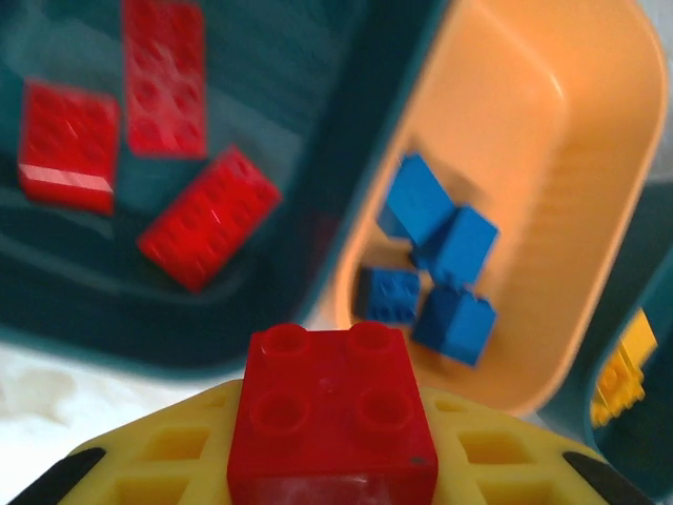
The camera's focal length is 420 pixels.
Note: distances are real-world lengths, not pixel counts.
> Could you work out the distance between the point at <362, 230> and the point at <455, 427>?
0.114 meters
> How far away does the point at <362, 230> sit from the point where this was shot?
0.175 meters
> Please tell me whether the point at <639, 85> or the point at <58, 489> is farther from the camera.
the point at <639, 85>
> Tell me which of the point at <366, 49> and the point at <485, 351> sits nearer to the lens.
the point at <366, 49>
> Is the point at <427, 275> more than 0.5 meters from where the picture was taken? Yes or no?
no
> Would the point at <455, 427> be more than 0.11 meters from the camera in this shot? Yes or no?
no
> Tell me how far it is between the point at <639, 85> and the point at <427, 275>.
0.176 meters
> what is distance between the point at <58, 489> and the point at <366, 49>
0.221 meters
